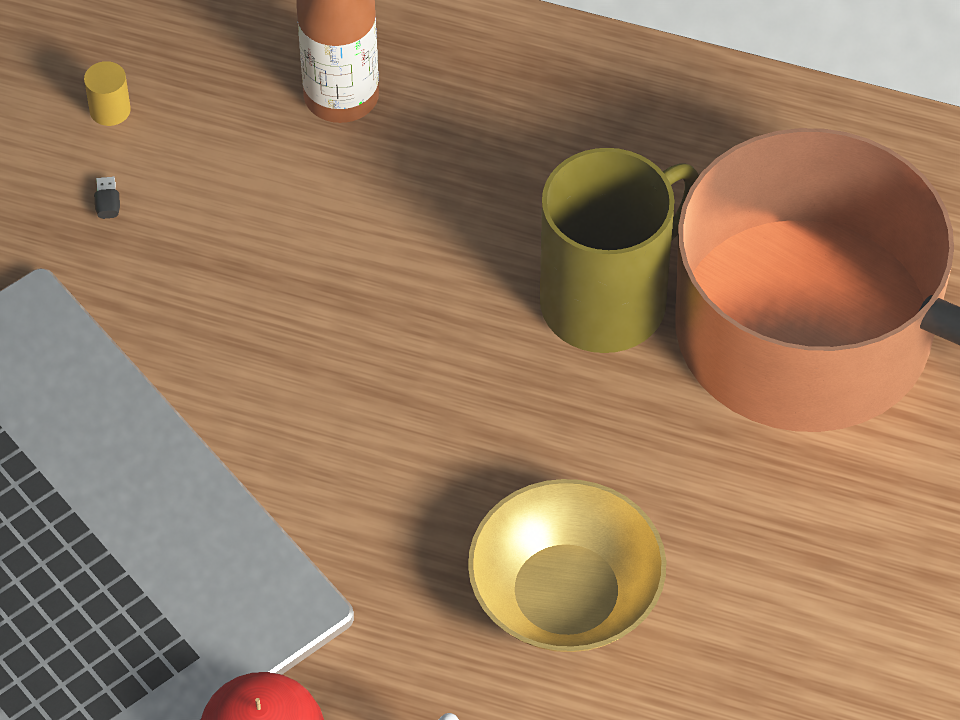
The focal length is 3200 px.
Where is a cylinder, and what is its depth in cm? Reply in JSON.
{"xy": [107, 93], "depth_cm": 211.7}
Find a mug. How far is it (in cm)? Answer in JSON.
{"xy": [608, 218], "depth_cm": 205.4}
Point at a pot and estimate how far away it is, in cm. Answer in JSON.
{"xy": [812, 278], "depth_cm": 206.9}
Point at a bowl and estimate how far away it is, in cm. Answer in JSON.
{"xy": [567, 565], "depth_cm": 195.1}
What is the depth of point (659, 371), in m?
2.034
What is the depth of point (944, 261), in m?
1.988
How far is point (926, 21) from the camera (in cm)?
338.6
